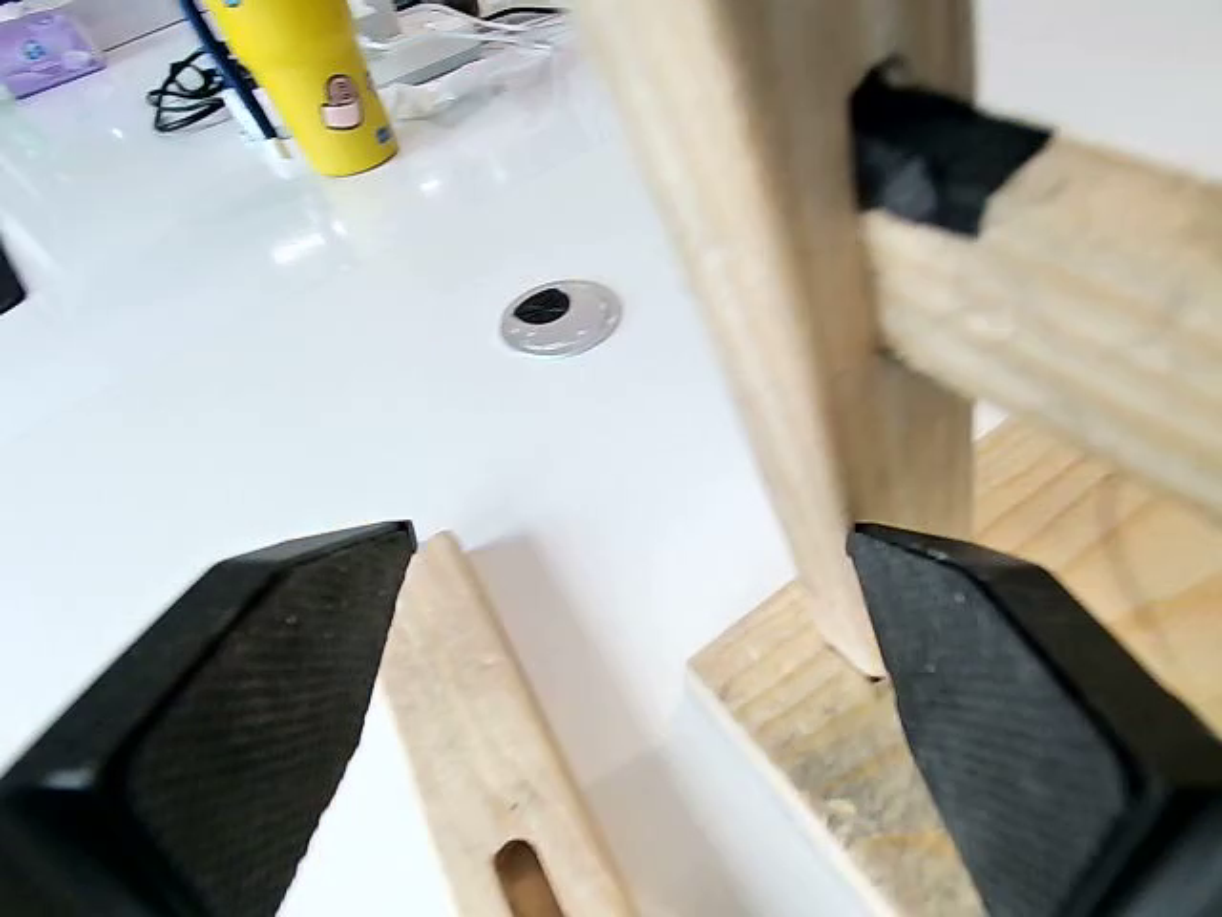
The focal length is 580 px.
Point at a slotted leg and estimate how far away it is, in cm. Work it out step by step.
Pixel: (476, 765)
Edge pixels: (415, 779), (545, 720)
Apparent span = √((545 − 415)² + (779 − 720)²) = 143 px
Actual span ≈ 3.4 cm
Distance from the camera = focal length × actual span / apparent span = 580 × 3.4 / 143 = 13.8 cm
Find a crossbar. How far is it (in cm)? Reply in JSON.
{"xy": [1070, 325], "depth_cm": 6.0}
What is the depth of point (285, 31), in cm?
34.5
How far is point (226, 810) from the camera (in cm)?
5.5
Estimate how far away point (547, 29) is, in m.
0.535
